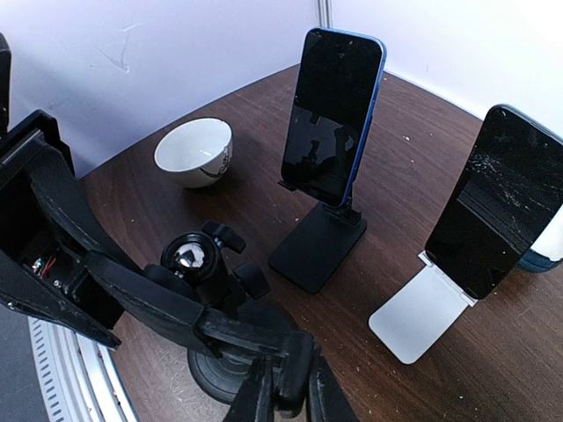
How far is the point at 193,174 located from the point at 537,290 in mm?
464

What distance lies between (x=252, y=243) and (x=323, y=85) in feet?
0.686

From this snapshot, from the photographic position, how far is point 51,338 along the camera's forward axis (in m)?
0.290

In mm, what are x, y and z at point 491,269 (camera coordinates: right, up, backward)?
(153, -45, -183)

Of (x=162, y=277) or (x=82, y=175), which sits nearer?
(x=162, y=277)

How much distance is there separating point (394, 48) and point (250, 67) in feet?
1.135

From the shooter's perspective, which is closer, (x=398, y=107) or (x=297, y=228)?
(x=297, y=228)

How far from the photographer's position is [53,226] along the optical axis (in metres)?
0.117

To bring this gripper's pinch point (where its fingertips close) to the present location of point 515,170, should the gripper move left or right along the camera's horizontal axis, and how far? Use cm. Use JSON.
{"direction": "right", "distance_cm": 14.0}

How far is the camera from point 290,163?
0.274 m

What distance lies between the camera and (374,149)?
444 mm

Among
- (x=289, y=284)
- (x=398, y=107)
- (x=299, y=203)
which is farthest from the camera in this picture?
(x=398, y=107)

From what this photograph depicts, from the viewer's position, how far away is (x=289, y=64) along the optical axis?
735mm

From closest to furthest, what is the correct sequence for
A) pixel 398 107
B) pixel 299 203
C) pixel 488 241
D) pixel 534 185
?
pixel 534 185 < pixel 488 241 < pixel 299 203 < pixel 398 107

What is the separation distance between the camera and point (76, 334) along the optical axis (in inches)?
11.71

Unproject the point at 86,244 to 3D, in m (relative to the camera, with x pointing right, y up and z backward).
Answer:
(-0.085, -0.015, -0.107)

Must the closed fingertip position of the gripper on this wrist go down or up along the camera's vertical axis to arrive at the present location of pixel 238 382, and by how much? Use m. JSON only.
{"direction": "down", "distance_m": 0.108}

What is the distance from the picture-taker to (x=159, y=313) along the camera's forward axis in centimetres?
8.7

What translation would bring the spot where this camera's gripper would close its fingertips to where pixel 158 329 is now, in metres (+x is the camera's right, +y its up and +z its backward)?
(-0.054, 0.005, -0.016)

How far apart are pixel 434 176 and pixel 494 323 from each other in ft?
0.734

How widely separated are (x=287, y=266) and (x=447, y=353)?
0.199m

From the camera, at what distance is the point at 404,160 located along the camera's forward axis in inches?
16.62

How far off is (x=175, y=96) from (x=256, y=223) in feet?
1.318

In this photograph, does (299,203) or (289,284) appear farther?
(299,203)

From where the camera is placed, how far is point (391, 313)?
0.280 meters

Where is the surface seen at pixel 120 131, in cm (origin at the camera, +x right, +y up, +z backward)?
(-35.2, 16.5, -55.6)

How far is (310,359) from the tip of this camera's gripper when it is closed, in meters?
0.018
